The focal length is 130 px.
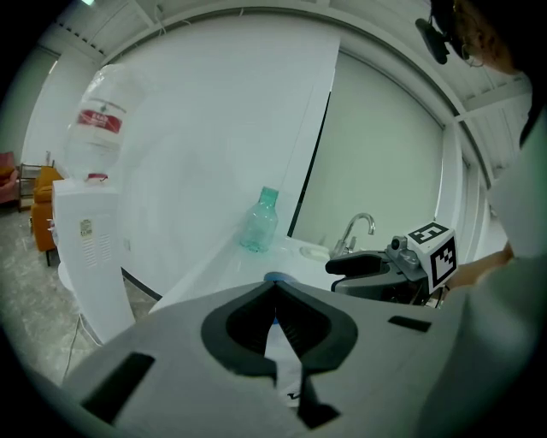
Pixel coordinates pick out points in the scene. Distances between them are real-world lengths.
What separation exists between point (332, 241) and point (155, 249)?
3.711ft

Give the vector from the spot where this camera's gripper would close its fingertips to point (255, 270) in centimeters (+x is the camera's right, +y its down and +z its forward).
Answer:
(-6.4, 9.7, 24.1)

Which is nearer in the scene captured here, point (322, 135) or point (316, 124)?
point (316, 124)

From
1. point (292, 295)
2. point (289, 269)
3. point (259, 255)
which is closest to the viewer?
point (292, 295)

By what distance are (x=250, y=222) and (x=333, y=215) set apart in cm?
52.0

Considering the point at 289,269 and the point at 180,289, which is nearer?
the point at 180,289

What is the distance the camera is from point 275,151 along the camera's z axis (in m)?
0.570

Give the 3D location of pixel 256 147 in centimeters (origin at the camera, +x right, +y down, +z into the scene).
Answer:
(-8.6, -33.7, 56.8)

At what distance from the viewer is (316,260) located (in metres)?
0.529

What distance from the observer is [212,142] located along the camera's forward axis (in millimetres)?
566

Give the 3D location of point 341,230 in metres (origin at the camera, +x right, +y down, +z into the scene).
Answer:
(0.410, 0.076, 0.743)

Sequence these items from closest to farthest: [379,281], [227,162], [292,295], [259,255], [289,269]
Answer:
[292,295]
[379,281]
[289,269]
[259,255]
[227,162]

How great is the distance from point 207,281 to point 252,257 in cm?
19.7

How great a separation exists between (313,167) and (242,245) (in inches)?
22.26

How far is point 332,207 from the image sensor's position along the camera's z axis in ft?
2.379

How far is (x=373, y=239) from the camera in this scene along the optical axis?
756 millimetres

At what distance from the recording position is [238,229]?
0.528 meters

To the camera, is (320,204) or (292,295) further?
(320,204)

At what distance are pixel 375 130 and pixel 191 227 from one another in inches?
52.57

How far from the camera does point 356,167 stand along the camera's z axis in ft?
2.286

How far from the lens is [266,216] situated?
0.458m

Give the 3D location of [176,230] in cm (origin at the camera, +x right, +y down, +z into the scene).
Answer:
(-56.1, 7.1, 63.3)

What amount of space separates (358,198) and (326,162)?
0.299 m

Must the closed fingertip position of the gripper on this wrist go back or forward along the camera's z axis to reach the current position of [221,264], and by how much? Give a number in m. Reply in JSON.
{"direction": "forward", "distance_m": 0.204}

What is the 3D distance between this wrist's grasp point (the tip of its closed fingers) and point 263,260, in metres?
0.333

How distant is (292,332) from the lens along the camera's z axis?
0.079 metres

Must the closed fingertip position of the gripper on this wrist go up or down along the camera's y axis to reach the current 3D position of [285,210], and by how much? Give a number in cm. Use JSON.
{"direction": "up", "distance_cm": 9.2}
